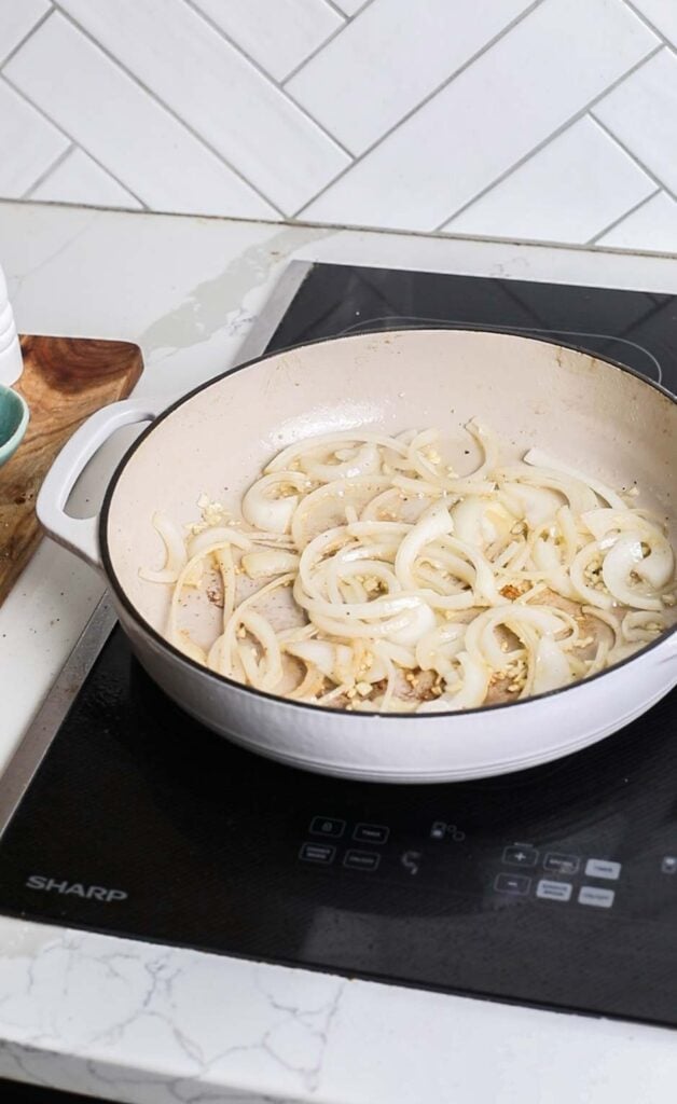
How far back from the lens is the skillet handle located at x=73, y=469? 34.2 inches
Length of the sharp logo located at x=74, y=888? 1.7 inches
